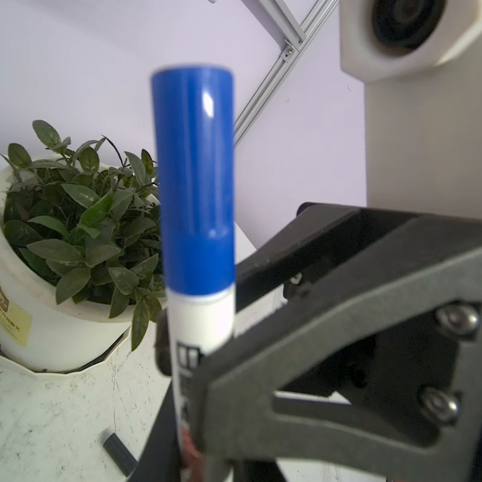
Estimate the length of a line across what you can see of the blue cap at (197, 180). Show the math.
Physical span ≈ 1.3 cm
Endpoints: (158, 181), (233, 180)
Span in pixels = √((233 - 158)² + (181 - 180)²) = 75 px
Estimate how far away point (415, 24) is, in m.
0.076
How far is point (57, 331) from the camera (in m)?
0.210
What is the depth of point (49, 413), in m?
0.246
